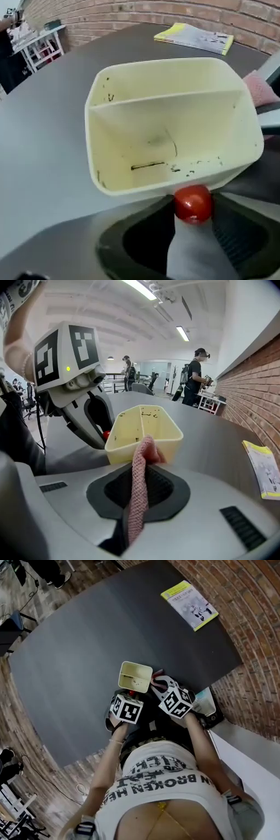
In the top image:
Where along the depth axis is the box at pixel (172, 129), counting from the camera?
approx. 11.9 centimeters
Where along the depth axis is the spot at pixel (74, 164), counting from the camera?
approx. 20.5 centimeters
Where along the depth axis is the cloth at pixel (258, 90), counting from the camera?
approx. 7.2 centimeters
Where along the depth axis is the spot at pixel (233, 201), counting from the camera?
approx. 6.8 centimeters
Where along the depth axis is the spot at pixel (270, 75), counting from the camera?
approx. 7.5 centimeters
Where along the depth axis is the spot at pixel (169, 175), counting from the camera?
approx. 15.9 centimeters
